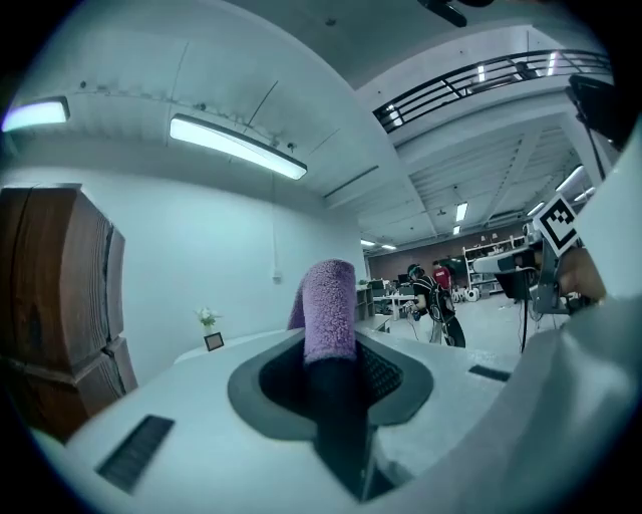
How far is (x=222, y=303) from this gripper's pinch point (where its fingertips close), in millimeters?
1414

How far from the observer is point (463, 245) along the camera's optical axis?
3.88 meters

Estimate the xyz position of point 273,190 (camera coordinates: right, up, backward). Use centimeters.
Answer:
(-63.1, 81.8, -176.5)

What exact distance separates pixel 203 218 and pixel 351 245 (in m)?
2.28

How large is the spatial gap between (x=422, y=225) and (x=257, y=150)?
14.927 ft

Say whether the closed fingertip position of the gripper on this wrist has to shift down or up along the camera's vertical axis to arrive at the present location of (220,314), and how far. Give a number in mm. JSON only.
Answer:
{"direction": "down", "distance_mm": 461}

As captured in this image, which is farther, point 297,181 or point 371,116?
point 297,181

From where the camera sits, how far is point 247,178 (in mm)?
1531

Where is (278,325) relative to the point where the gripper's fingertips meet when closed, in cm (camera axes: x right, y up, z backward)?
(-48.1, -68.7, -135.8)

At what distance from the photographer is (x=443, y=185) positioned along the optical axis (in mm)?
2157

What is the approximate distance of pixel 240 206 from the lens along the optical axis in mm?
1431

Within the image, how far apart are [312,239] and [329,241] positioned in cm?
35.1

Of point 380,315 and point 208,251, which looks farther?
point 380,315

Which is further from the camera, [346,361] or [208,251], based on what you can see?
[208,251]

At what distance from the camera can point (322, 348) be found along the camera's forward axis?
0.240 ft

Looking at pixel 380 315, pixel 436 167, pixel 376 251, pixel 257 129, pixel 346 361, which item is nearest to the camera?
pixel 346 361

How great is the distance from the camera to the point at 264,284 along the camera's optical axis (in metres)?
1.47

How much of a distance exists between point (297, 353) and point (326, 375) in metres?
0.02

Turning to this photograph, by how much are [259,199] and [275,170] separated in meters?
0.48

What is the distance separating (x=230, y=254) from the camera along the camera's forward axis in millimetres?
1283

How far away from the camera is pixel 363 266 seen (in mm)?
2912

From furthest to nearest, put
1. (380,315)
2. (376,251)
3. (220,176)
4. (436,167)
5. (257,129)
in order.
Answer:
(376,251) > (380,315) > (436,167) > (220,176) > (257,129)

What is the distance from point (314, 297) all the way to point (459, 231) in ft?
19.08

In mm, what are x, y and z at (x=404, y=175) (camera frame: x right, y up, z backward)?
(1037, 1026, -1671)

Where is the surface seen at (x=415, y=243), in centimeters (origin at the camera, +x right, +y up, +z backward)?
(299.4, 38.5, -447.3)

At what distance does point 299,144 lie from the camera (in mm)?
1354

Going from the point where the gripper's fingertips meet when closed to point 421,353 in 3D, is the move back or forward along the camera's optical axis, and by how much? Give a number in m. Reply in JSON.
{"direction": "back", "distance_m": 0.051}
